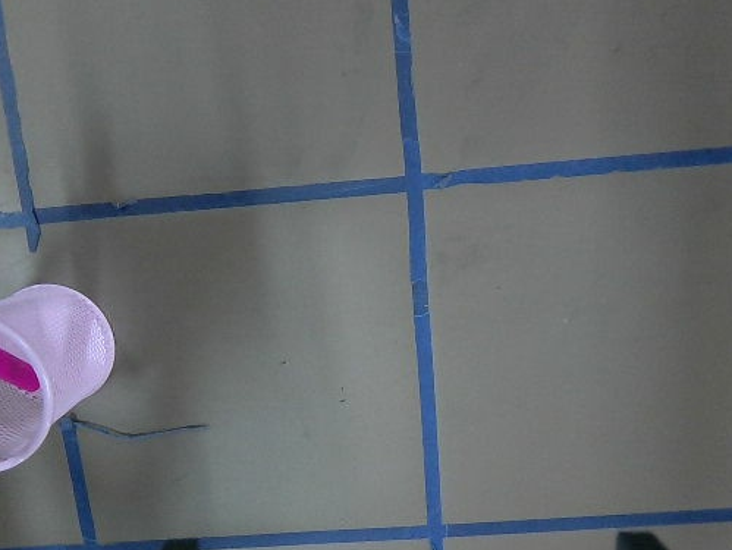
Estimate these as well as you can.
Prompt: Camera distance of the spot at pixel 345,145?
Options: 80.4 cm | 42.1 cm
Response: 42.1 cm

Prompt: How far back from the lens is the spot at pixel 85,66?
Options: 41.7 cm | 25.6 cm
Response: 41.7 cm

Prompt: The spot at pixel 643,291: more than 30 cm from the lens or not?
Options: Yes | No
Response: Yes

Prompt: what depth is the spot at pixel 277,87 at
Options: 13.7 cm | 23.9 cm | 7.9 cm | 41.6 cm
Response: 41.6 cm

